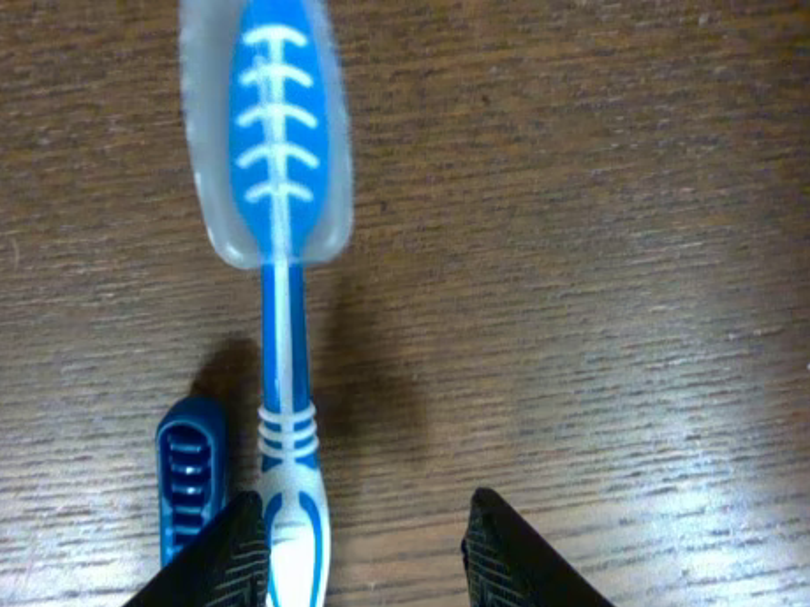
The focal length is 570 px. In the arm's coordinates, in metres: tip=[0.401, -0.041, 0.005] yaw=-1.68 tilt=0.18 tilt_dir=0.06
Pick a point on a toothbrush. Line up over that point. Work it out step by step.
Toothbrush: pixel (277, 317)
Where the gripper would land: (369, 474)
Error right in the picture ~ -0.015 m
Error up in the picture ~ 0.034 m
Picture right, in the arm's axes = (cos(yaw), sin(yaw)) = (cos(-1.68), sin(-1.68)) = (-0.109, -0.994)
Picture up, in the arm's axes = (-sin(yaw), cos(yaw)) = (0.994, -0.109)
Move = error right * picture right + error up * picture up = -0.015 * (-0.109, -0.994) + 0.034 * (0.994, -0.109) = (0.035, 0.011) m
Goal = tip + move = (0.401, -0.041) + (0.035, 0.011) = (0.436, -0.030) m
Distance to move = sqrt(0.035**2 + 0.011**2) = 0.037 m
Lined up to begin with (within 0.02 m)? 0.037 >= 0.02, so no
